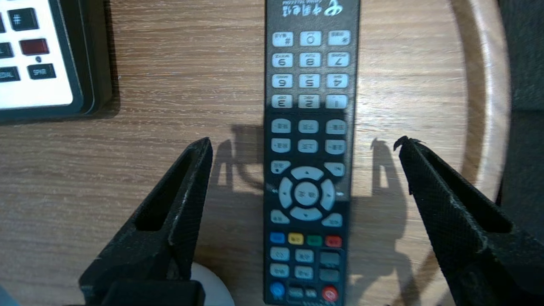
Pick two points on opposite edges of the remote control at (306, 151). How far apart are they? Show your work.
True size: about 4.7 cm
Endpoints: (264, 151), (352, 153)
Size in pixels = sqrt((352 - 264)^2 + (153 - 151)^2) = 88 px
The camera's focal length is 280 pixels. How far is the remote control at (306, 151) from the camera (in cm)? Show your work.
Distance = focal length * true size / size in pixels = 280 * 4.7 / 88 = 15.0 cm
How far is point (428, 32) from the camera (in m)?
0.15
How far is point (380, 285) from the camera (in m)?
0.17
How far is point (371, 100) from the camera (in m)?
0.16
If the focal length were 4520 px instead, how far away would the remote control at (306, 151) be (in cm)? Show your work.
Distance = focal length * true size / size in pixels = 4520 * 4.7 / 88 = 241.4 cm
